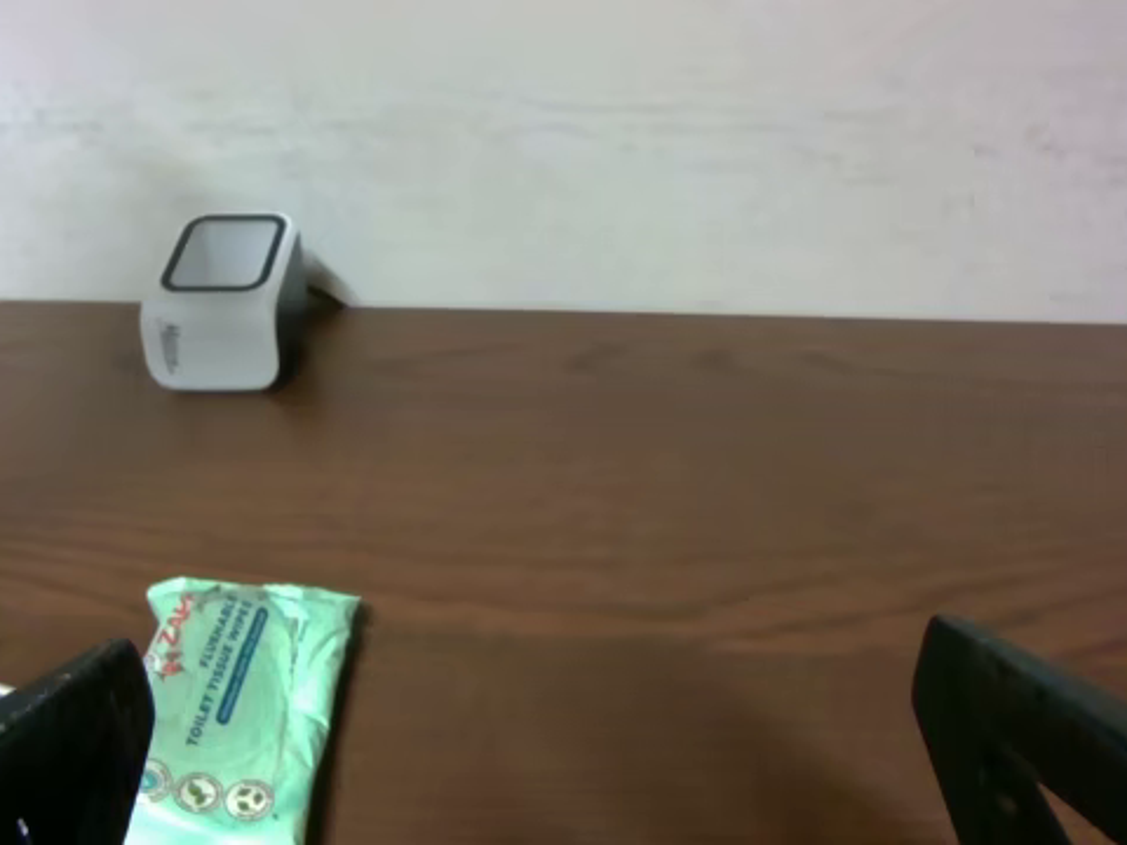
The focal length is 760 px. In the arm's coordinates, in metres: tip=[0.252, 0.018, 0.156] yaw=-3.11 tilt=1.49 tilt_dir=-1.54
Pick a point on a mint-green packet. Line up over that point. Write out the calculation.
Mint-green packet: at (245, 656)
Where the gripper would land: below the image
Offset right in the image ≈ -0.098 m
Offset up in the image ≈ 0.125 m
Image right, in the arm's axes = (cos(yaw), sin(yaw)) = (cos(-3.11), sin(-3.11)) = (-1.000, -0.032)
Image up, in the arm's axes = (-sin(yaw), cos(yaw)) = (0.032, -1.000)
Move = offset right × image right + offset up × image up = -0.098 × (-1.000, -0.032) + 0.125 × (0.032, -1.000) = (0.102, -0.122) m
Target = tip + move = (0.252, 0.018) + (0.102, -0.122) = (0.354, -0.104) m
Length of the move = √(0.102² + (-0.122)²) = 0.159 m
Lined up already (within 0.02 m)? 0.159 ≥ 0.02, so no
